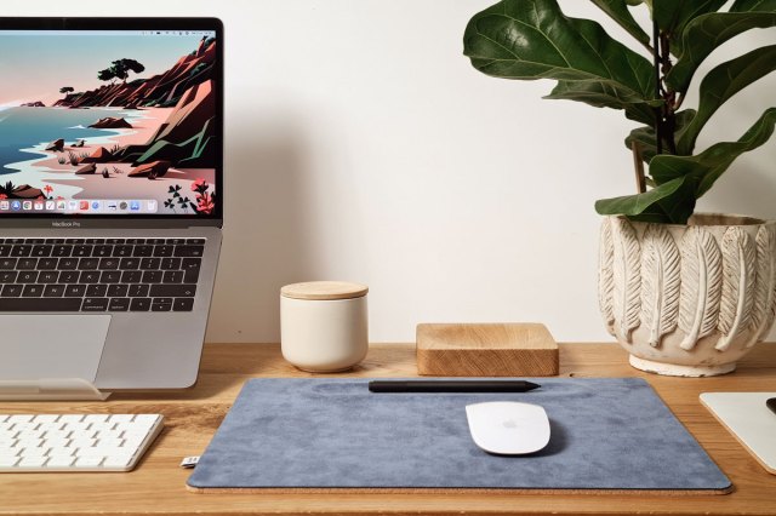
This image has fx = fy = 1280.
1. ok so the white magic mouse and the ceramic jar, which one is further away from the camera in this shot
the ceramic jar
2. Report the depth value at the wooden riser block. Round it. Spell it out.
one hundred twelve centimetres
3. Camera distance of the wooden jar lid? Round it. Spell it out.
one hundred thirteen centimetres
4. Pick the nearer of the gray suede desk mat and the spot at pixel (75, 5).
the gray suede desk mat
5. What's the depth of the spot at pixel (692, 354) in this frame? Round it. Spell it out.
one hundred ten centimetres
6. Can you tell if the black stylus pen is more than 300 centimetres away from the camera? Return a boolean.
false
